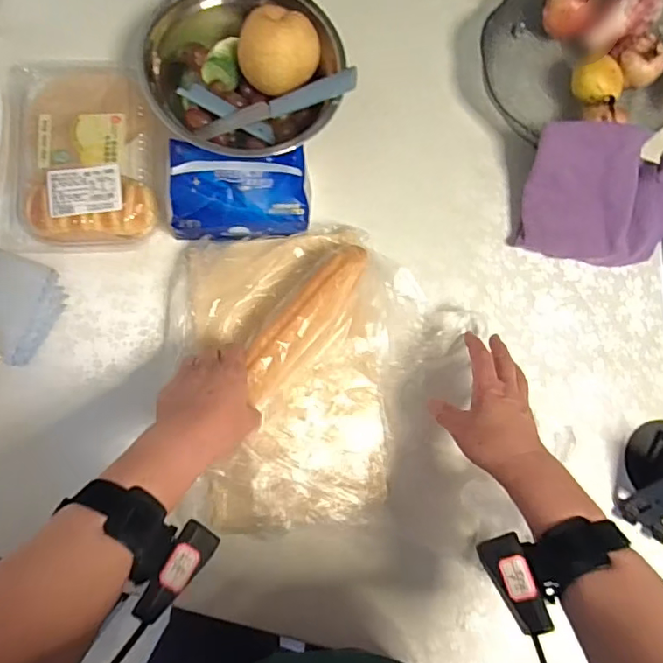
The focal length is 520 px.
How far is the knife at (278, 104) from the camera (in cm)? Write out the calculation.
Edge pixels: (197, 137), (357, 77)
Real size parallel to the image plane ≈ 18.6 cm
Size in pixels = sqrt((357 - 197)^2 + (137 - 77)^2) = 171 px
Distance from the camera = focal length * real size / size in pixels = 520 * 18.6 / 171 = 56.6 cm
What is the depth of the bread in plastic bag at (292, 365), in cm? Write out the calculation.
Edge pixels: (287, 239), (287, 529)
Real size parallel to the image plane ≈ 29.6 cm
Size in pixels = 529 - 239 = 290 px
Distance from the camera = focal length * real size / size in pixels = 520 * 29.6 / 290 = 53.1 cm
